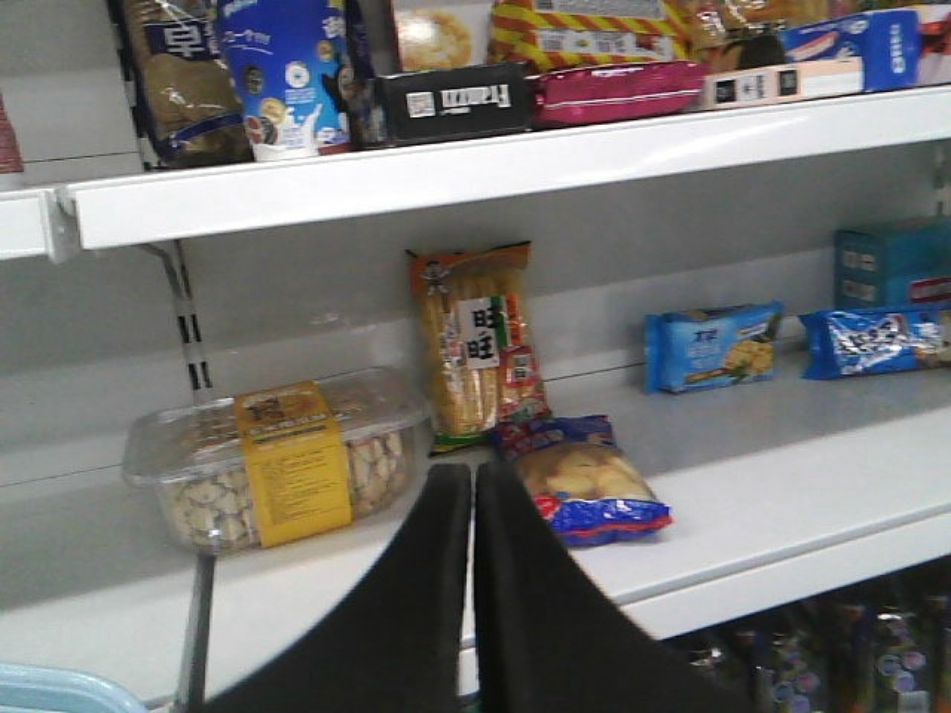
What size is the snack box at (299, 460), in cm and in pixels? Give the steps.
Actual size ≈ 20.1 cm
Opposite edges: (155, 490), (411, 438)
Size in the image = √((411 − 155)² + (490 − 438)²) = 261 px
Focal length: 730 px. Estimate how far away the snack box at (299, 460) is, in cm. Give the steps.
Depth = focal length × actual size ÷ size in the image = 730 × 20.1 ÷ 261 = 56.2 cm
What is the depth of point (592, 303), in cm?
84.7
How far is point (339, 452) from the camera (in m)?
0.577
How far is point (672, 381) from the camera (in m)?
0.805
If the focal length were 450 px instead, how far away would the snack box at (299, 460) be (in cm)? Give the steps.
Depth = focal length × actual size ÷ size in the image = 450 × 20.1 ÷ 261 = 34.7 cm
